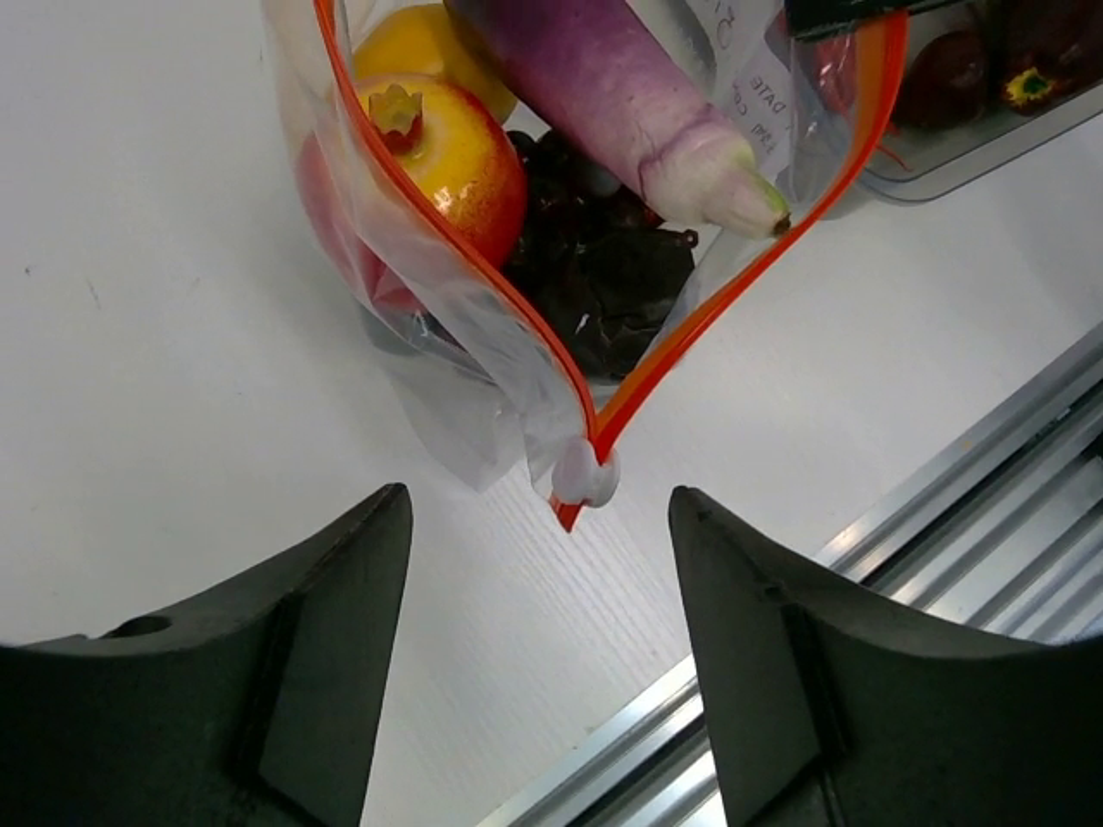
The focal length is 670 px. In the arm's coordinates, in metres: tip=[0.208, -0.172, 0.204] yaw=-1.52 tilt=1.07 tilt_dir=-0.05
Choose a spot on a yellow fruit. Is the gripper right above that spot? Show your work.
Yellow fruit: pixel (416, 42)
Going straight down, the gripper lands at: (479, 533)
Offset right in the image ≈ -0.037 m
Offset up in the image ≈ 0.162 m
Image right, in the arm's axes = (cos(yaw), sin(yaw)) = (cos(-1.52), sin(-1.52)) = (0.051, -0.999)
Image up, in the arm's axes = (-sin(yaw), cos(yaw)) = (0.999, 0.051)
Move = offset right * image right + offset up * image up = -0.037 * (0.051, -0.999) + 0.162 * (0.999, 0.051) = (0.160, 0.045) m
Goal = tip + move = (0.208, -0.172) + (0.160, 0.045) = (0.368, -0.127) m
Distance to move = sqrt(0.160^2 + 0.045^2) = 0.166 m
Lined up (within 0.02 m)? 0.166 >= 0.02, so no
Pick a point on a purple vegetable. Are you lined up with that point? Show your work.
Purple vegetable: pixel (579, 61)
Going straight down, the gripper lands at: (479, 533)
Offset right in the image ≈ 0.012 m
Offset up in the image ≈ 0.131 m
Image right, in the arm's axes = (cos(yaw), sin(yaw)) = (cos(-1.52), sin(-1.52)) = (0.051, -0.999)
Image up, in the arm's axes = (-sin(yaw), cos(yaw)) = (0.999, 0.051)
Move = offset right * image right + offset up * image up = 0.012 * (0.051, -0.999) + 0.131 * (0.999, 0.051) = (0.131, -0.005) m
Goal = tip + move = (0.208, -0.172) + (0.131, -0.005) = (0.339, -0.177) m
Distance to move = sqrt(0.131^2 + (-0.005)^2) = 0.131 m
Lined up (within 0.02 m)? 0.131 >= 0.02, so no
